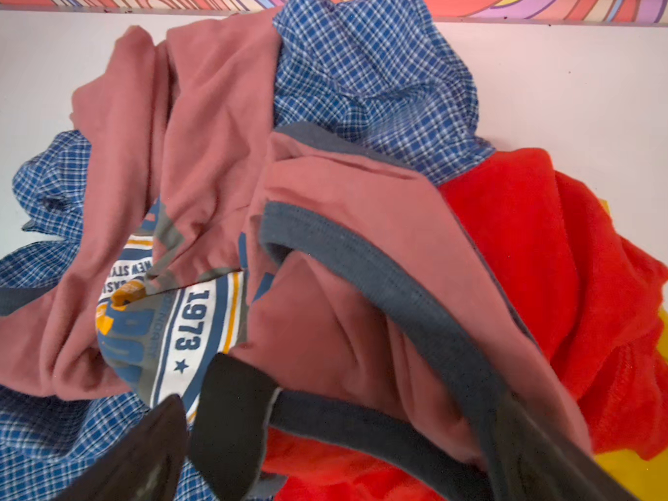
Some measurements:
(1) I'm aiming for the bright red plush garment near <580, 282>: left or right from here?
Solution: Right
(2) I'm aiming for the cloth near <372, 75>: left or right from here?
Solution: Right
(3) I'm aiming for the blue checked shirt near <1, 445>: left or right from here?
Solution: Left
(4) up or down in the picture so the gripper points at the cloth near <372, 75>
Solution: Up
